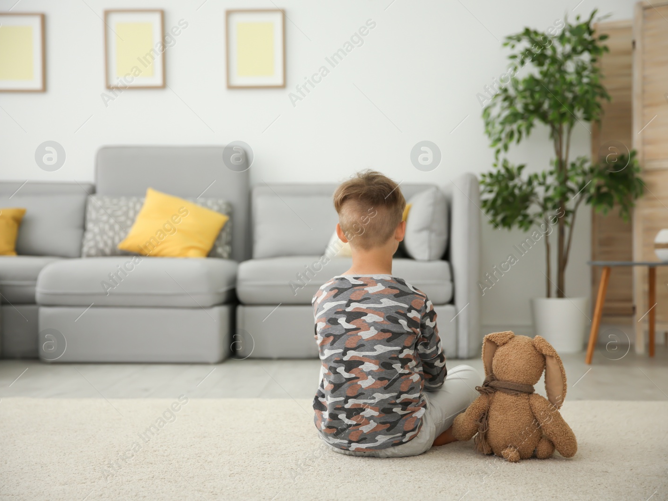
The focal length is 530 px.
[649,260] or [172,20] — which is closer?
[649,260]

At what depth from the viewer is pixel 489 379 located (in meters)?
1.23

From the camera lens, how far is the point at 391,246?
117 cm

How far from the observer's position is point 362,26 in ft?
10.5

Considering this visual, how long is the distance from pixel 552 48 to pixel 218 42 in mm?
1934

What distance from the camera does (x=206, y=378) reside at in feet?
6.82

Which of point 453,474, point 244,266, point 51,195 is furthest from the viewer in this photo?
point 51,195

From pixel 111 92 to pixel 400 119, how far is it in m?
1.80

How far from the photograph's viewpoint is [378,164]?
3216 mm

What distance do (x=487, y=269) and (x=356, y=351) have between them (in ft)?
7.52

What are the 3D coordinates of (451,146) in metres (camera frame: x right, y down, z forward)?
(0.72, -0.63, 3.20)

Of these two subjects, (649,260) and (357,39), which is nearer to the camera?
(649,260)

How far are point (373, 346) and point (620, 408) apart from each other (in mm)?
996

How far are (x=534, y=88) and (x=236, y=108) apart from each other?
68.0 inches

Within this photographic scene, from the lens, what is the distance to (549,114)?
9.11 ft

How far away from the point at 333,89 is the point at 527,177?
1.28m

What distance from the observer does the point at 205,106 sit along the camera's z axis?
128 inches

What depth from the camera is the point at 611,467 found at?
114 centimetres

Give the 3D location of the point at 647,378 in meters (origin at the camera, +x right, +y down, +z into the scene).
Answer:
(1.24, 0.50, 2.07)

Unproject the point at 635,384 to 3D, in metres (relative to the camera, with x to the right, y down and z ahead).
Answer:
(1.13, 0.50, 1.97)

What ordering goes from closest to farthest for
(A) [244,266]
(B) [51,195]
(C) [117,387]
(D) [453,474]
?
1. (D) [453,474]
2. (C) [117,387]
3. (A) [244,266]
4. (B) [51,195]

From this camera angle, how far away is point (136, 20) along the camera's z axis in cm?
322
